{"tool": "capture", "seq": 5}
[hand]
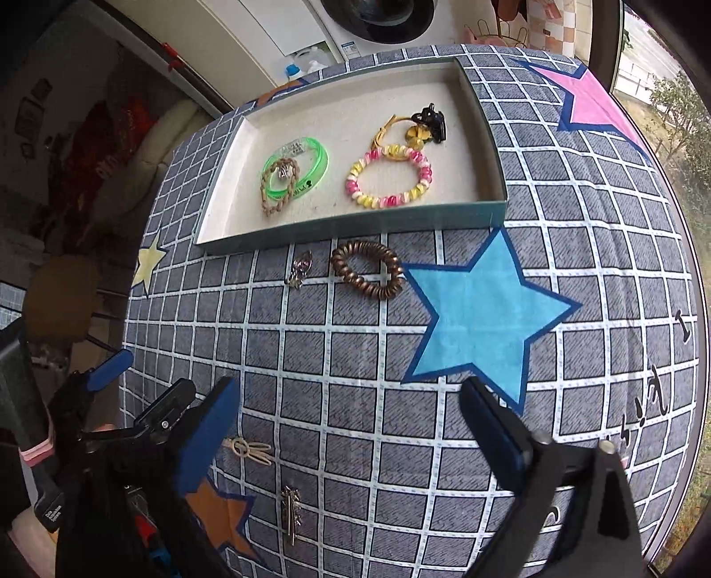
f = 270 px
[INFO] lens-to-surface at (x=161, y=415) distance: 13.5 centimetres
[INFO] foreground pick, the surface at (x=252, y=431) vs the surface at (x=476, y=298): the surface at (x=476, y=298)
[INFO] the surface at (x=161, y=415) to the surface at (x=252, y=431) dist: 10.1 centimetres
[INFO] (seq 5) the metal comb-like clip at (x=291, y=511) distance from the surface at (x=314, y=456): 6.3 centimetres
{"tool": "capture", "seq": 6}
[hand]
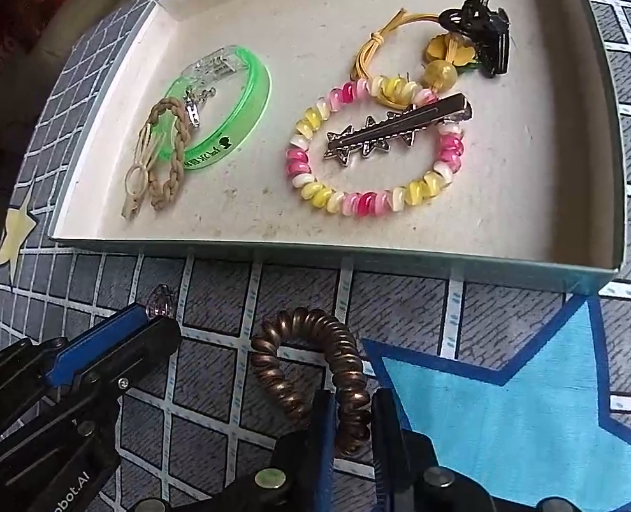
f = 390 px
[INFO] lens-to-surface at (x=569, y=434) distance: 10.2 centimetres
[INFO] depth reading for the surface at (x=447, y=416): 12.4 centimetres
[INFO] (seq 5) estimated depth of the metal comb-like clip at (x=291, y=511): 18.3 centimetres
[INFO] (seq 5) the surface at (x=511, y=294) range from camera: 16.7 centimetres
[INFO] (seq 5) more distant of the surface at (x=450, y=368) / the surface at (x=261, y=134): the surface at (x=261, y=134)
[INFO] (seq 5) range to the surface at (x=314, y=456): 19.3 centimetres
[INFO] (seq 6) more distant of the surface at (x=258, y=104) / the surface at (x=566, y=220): the surface at (x=258, y=104)
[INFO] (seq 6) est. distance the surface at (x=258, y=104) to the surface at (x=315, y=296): 10.5 centimetres
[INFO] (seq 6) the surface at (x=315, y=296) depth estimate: 15.9 centimetres
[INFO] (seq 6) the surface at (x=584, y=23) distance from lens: 10.7 centimetres
